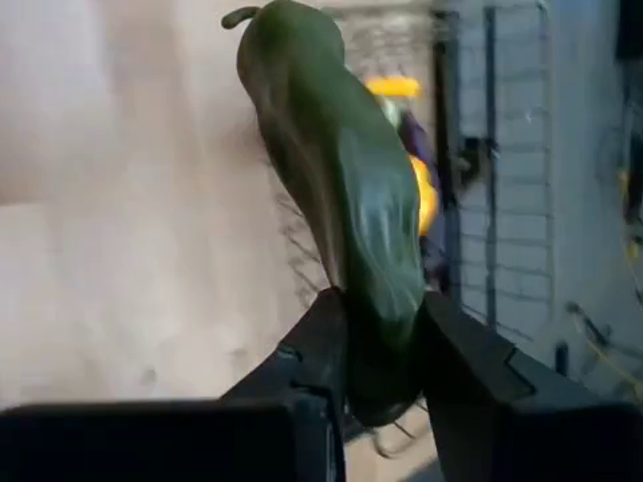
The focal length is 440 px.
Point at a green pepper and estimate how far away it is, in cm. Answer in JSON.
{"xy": [339, 162], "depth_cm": 10.0}
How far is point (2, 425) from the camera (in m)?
0.04
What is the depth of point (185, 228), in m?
0.31
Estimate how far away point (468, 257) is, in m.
0.48
